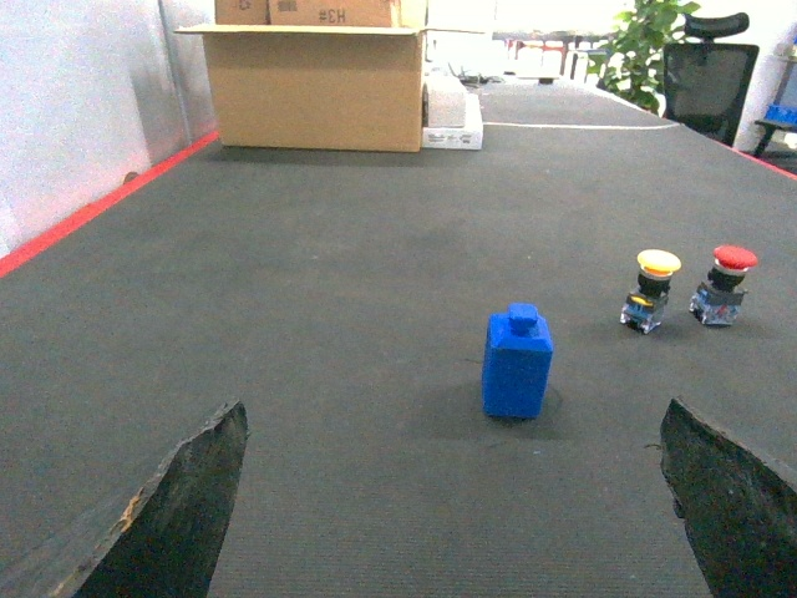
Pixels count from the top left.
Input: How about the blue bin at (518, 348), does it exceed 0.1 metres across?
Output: No.
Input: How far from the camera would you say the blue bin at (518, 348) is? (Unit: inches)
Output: 14.6 inches from the camera.
